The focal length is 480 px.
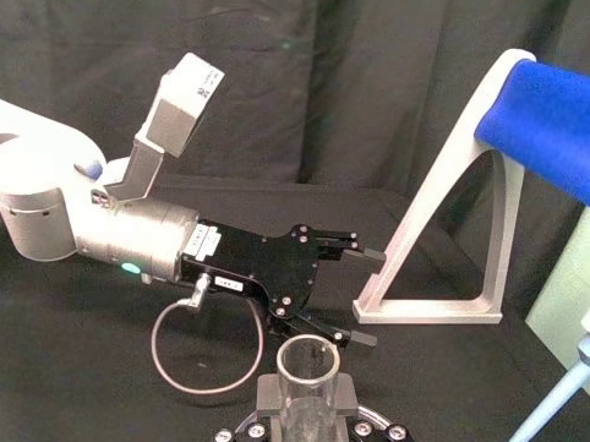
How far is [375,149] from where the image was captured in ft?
2.708

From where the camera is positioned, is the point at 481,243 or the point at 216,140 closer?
the point at 216,140

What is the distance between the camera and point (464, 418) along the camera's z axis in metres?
0.422

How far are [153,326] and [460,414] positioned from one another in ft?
0.948

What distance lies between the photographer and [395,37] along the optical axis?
0.734 metres

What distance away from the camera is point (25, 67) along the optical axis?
27.59 inches

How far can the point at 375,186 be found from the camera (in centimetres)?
86.0

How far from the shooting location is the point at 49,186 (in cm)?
32.9

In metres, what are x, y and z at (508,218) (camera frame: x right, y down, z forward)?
(0.207, -0.002, 0.478)

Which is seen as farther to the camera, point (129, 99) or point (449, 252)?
point (129, 99)

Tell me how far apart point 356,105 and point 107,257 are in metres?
0.540

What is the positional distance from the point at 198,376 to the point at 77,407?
0.098 meters

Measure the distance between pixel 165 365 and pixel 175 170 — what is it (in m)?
0.453

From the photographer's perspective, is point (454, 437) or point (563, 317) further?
point (563, 317)

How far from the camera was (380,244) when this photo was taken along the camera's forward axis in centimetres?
68.3

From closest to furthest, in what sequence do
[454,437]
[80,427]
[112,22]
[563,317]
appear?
[80,427], [454,437], [112,22], [563,317]

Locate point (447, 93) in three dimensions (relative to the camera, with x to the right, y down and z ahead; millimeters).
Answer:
(240, -201, 777)

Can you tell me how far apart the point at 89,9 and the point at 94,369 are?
1.715 ft

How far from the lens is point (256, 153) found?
80.1 centimetres

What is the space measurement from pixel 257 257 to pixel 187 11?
47.7cm

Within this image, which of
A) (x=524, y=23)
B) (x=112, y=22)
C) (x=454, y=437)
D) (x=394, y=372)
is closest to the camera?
(x=454, y=437)

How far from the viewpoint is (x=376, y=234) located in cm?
70.7

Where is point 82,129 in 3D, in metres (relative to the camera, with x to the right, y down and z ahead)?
(-0.338, -0.146, 0.750)
